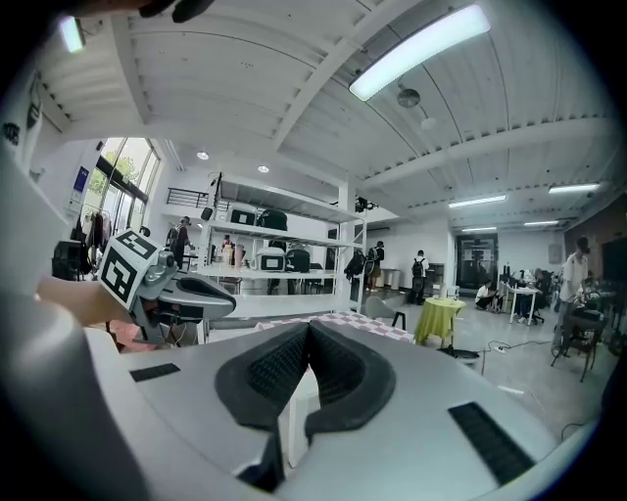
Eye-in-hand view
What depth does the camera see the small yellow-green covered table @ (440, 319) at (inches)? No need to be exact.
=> 56in
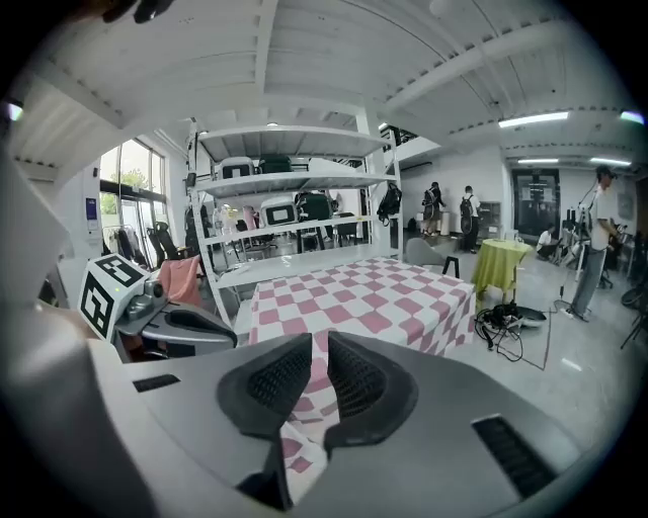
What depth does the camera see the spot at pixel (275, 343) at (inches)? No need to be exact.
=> 3in
